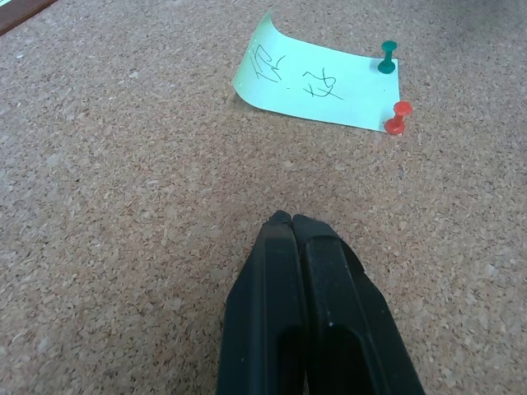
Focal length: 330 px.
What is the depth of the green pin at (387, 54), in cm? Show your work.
Actual size ~ 1.4 cm
Endpoints: (386, 73), (388, 40)
Size in pixels = sqrt((388 - 386)**2 + (73 - 40)**2) = 33 px
Depth = focal length * actual size / size in pixels = 330 * 1.4 / 33 = 14.0 cm
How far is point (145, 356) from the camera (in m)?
0.087
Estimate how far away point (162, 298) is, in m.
0.095
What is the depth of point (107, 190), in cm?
11.4
